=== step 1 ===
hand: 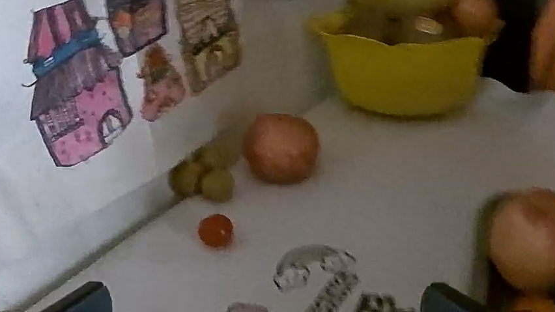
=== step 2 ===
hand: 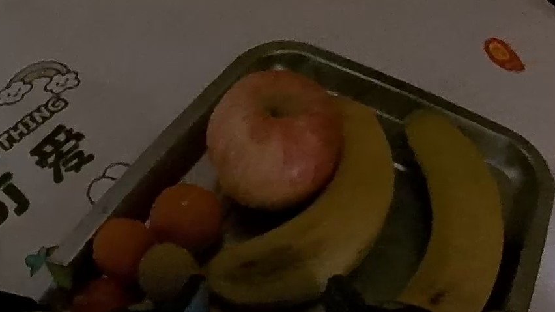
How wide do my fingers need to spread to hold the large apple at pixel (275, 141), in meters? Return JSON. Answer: {"estimate_m": 0.063}
